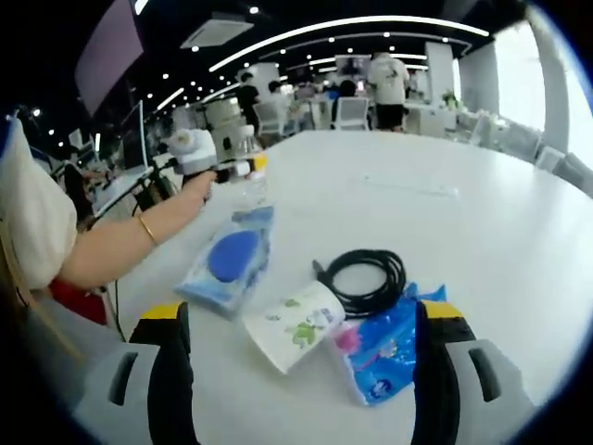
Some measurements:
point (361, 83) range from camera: 248.5 cm
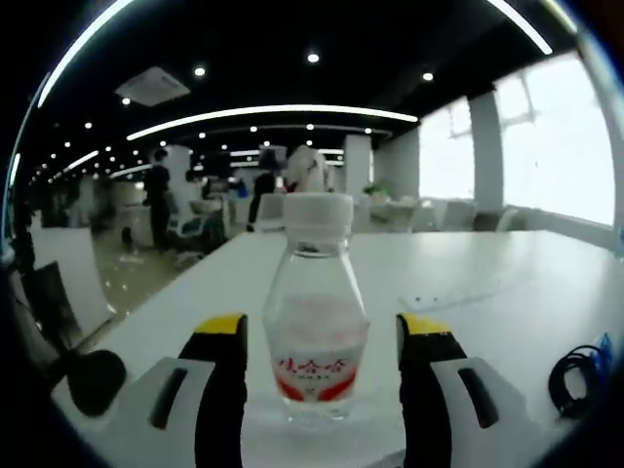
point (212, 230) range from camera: 265.2 cm
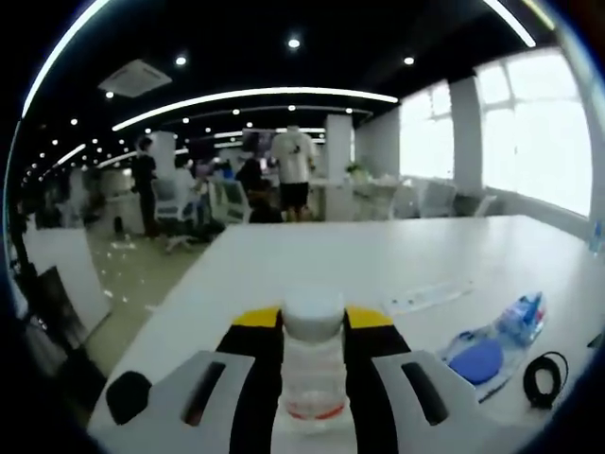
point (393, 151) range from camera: 425.2 cm
